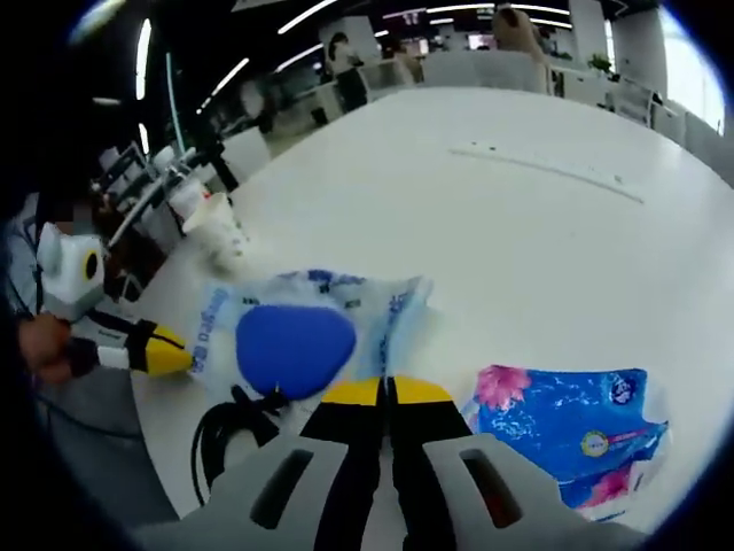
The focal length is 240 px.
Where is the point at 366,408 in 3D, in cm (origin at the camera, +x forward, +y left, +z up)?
(7.6, 0.4, -4.9)

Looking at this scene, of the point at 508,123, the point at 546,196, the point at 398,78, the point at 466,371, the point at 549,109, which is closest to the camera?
the point at 466,371

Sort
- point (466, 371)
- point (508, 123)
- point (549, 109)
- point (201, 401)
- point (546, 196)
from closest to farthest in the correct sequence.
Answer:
point (466, 371) → point (201, 401) → point (546, 196) → point (508, 123) → point (549, 109)

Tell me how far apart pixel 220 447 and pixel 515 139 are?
508 mm

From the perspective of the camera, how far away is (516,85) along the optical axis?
1.930 ft

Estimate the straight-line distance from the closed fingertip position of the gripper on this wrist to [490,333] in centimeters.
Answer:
6.3

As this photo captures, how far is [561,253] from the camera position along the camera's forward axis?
6.17 inches

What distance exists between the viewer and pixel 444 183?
25.7 cm

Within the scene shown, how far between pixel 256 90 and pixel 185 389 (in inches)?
199.80

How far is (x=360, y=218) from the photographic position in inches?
9.98

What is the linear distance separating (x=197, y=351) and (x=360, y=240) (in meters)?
0.198

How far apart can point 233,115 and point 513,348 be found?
5.151 meters

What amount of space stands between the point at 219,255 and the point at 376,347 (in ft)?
0.683

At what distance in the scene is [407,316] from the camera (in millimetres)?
152

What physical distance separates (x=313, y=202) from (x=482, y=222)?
21.4 centimetres

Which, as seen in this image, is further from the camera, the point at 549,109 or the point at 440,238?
the point at 549,109

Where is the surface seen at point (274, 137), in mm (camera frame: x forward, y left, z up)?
(4074, 2062, 2674)

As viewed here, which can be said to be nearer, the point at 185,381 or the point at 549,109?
the point at 185,381

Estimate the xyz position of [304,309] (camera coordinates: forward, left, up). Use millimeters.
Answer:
(179, 55, -30)

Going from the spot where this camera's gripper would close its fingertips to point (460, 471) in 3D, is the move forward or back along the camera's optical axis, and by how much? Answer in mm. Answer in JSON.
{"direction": "back", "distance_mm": 84}

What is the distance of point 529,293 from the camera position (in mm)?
146

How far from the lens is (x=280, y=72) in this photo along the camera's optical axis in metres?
3.080

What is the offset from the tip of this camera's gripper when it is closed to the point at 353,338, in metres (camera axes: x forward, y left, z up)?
(0.028, 0.027, 0.011)

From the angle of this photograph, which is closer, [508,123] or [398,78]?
[508,123]

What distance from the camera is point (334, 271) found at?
0.213m

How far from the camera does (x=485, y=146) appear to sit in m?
0.297

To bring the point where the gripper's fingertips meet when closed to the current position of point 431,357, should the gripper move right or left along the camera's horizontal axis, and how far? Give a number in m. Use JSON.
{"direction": "right", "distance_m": 0.022}
